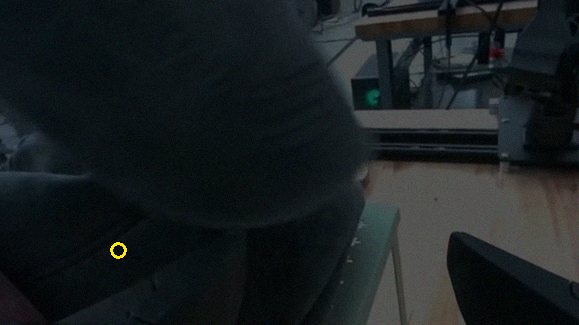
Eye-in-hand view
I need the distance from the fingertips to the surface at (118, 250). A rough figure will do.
4 inches
